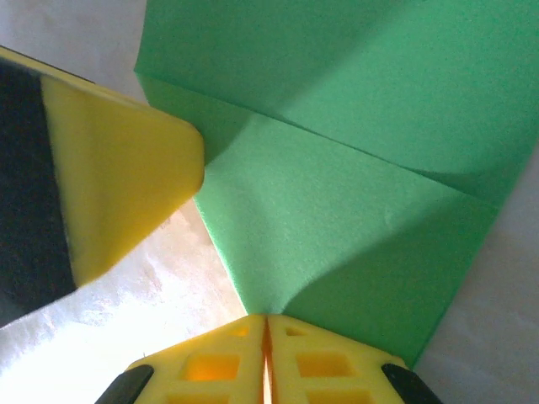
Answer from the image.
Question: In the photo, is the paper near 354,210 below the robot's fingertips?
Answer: No.

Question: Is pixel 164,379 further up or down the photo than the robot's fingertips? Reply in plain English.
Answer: Pixel 164,379 is further down in the photo.

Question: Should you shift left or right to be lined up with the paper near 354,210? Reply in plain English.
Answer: For alignment with the paper near 354,210, the direction of travel is right.

